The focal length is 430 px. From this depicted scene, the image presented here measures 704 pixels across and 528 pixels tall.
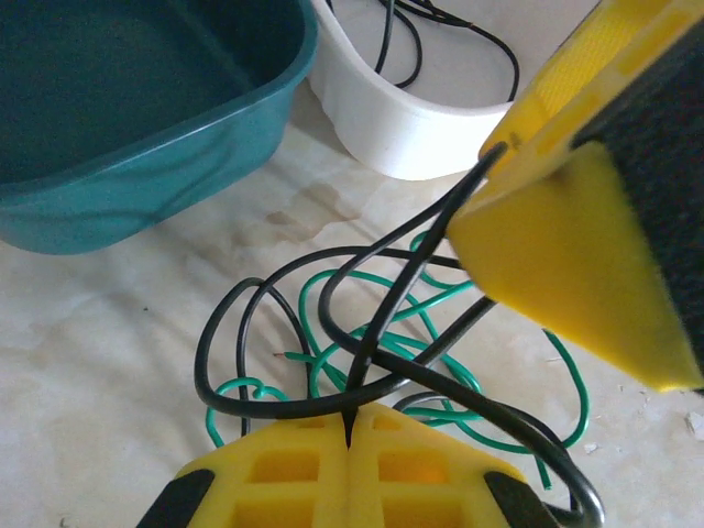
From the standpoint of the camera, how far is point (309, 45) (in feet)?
0.556

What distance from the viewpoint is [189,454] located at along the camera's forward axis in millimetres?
162

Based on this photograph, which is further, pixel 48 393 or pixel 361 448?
pixel 48 393

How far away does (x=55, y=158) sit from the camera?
0.198m

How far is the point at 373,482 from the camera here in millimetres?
61

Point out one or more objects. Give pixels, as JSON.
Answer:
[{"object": "black cable", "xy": [385, 51]}]

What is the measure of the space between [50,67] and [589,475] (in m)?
0.322

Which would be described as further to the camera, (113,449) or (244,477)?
(113,449)

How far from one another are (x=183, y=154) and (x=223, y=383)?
0.274 feet

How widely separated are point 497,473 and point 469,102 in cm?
24.6

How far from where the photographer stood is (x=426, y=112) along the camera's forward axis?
0.551ft

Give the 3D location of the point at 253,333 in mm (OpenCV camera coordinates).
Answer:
(-39, 28, 186)

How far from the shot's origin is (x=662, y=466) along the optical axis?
194 millimetres

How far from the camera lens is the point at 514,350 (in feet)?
0.671

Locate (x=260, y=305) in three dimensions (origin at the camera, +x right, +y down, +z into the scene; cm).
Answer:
(-3.7, 1.7, 19.1)

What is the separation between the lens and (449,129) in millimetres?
178

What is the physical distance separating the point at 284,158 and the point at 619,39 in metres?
0.161

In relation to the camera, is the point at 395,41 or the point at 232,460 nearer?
the point at 232,460
